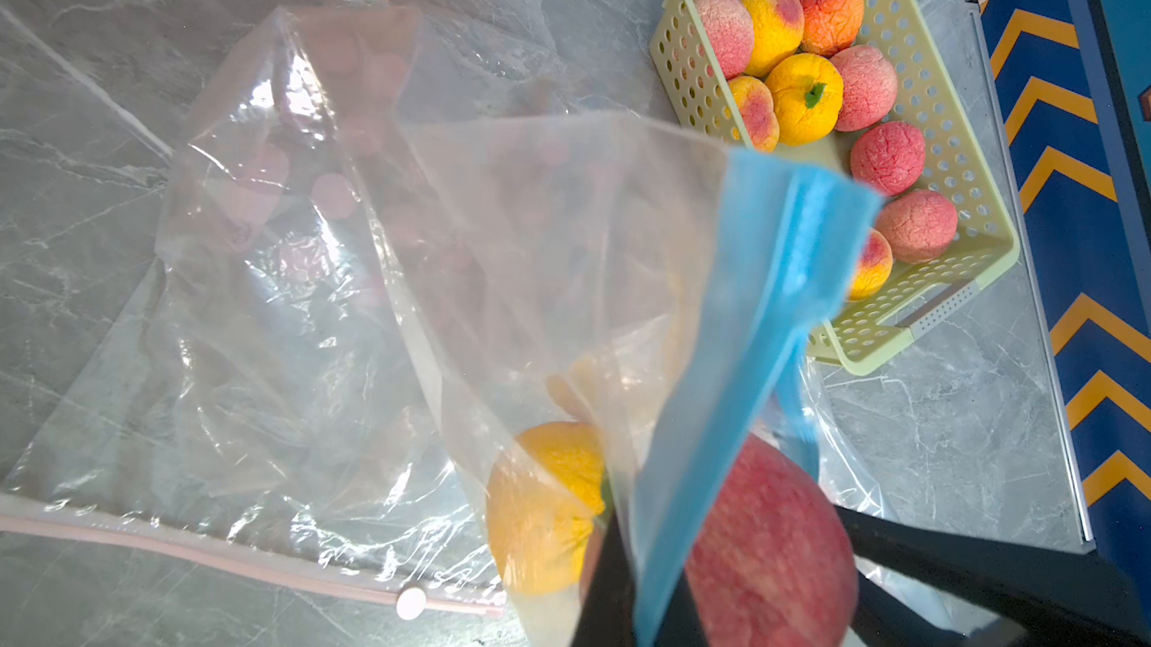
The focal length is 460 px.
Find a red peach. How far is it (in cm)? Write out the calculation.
Location: (886, 160)
Endpoints: (860, 138), (921, 172)
Apparent size = sqrt((921 - 860)^2 + (172 - 138)^2) = 70 px
Real size: about 5.7 cm
Distance from the camera = focal length * real size / apparent size = 460 * 5.7 / 70 = 37.5 cm
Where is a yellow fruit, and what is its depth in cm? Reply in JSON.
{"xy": [804, 84], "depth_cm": 36.5}
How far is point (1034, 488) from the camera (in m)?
0.466
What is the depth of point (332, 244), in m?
0.289
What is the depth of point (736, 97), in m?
0.338
